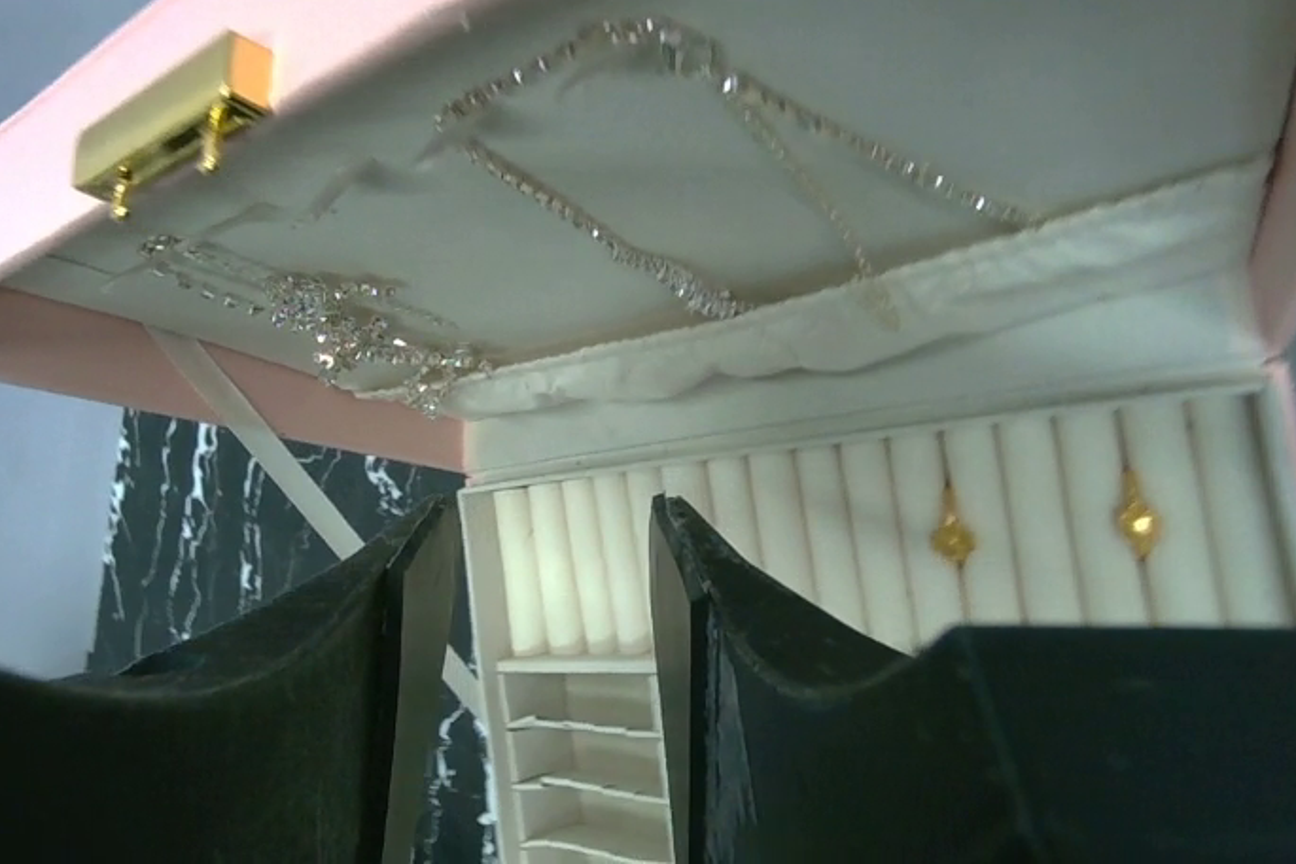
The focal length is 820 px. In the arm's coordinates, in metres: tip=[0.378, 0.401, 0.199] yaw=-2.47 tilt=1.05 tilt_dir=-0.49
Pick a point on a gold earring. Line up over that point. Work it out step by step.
Gold earring: at (1139, 522)
Going straight down, the gripper lands at: (771, 493)
Error right in the image ≈ 0.089 m
Error up in the image ≈ -0.005 m
Image right, in the arm's axes = (cos(yaw), sin(yaw)) = (cos(-2.47), sin(-2.47)) = (-0.783, -0.622)
Image up, in the arm's axes = (-sin(yaw), cos(yaw)) = (0.622, -0.783)
Move = error right * image right + error up * image up = 0.089 * (-0.783, -0.622) + (-0.005) * (0.622, -0.783) = (-0.073, -0.051) m
New position = tip + move = (0.378, 0.401) + (-0.073, -0.051) = (0.305, 0.350) m
Distance to move = sqrt((-0.073)^2 + (-0.051)^2) = 0.089 m
Lined up before moving (within 0.02 m)? 0.089 >= 0.02, so no
